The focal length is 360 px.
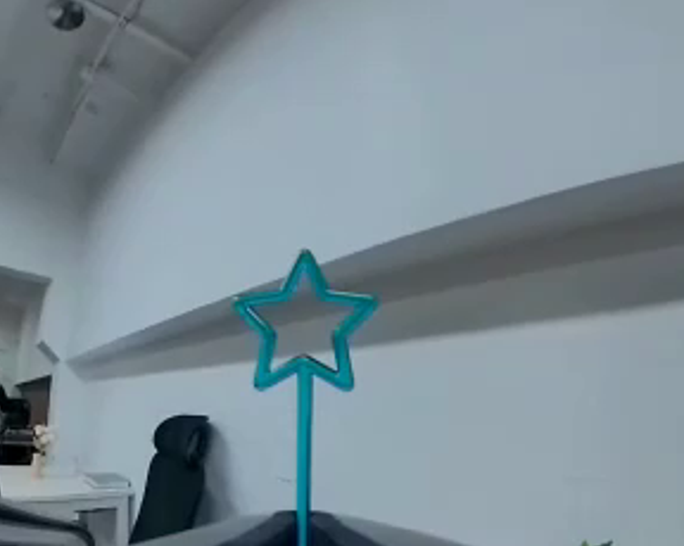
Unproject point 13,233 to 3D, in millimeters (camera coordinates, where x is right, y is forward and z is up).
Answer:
(-2551, 2198, 420)

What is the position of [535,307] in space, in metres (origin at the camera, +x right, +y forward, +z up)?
(0.359, 0.632, -0.055)

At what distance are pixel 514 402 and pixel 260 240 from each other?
27.83 inches

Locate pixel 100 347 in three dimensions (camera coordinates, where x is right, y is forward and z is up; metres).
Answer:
(-1.319, 1.679, -0.373)

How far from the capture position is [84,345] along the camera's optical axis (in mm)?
1856

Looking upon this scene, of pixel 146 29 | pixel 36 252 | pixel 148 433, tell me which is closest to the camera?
pixel 148 433

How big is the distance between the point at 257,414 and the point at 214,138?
104.0 cm

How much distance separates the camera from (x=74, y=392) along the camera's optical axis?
222.1 cm

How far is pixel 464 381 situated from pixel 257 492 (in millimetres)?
688

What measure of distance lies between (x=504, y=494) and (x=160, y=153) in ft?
6.650

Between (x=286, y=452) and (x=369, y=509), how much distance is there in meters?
0.294

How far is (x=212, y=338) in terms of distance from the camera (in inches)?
49.07

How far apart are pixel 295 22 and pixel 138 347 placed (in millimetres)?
1645

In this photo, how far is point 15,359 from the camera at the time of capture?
3927mm

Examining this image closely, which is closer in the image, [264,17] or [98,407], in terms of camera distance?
[264,17]

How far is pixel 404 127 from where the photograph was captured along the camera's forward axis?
74.8 cm

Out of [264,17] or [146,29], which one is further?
[146,29]

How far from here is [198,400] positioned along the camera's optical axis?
3.944 feet

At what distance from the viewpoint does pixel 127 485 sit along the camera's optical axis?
1.403 meters

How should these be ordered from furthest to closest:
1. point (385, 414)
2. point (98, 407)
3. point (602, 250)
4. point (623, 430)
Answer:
point (98, 407) → point (385, 414) → point (602, 250) → point (623, 430)

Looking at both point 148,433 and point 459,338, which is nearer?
point 459,338

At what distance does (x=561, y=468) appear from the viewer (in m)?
0.511

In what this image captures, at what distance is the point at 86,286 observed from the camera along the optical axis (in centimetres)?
214.1
